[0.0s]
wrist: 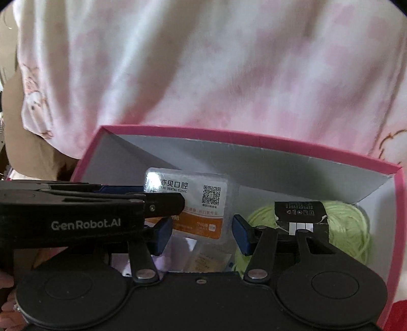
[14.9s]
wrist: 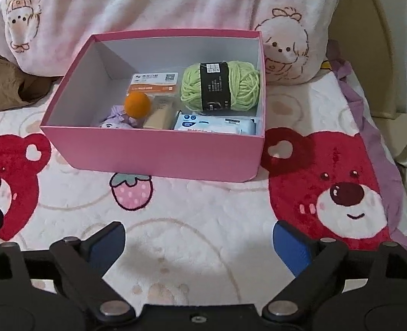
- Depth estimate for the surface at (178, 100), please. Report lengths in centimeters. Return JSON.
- {"estimate_cm": 43.8}
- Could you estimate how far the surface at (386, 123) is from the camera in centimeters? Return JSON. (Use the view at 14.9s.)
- {"estimate_cm": 73.7}
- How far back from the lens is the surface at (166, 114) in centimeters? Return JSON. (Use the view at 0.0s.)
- {"estimate_cm": 17.3}
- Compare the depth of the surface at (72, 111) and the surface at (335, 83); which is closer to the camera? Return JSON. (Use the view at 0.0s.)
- {"estimate": "surface at (335, 83)"}
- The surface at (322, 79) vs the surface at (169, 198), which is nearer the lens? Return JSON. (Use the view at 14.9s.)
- {"estimate": "surface at (169, 198)"}
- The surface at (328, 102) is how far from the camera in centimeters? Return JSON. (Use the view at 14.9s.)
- {"estimate_cm": 44.4}
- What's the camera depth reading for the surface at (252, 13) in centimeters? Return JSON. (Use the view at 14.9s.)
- {"estimate_cm": 40.5}
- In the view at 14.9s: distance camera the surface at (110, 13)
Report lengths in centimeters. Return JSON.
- {"estimate_cm": 40.9}
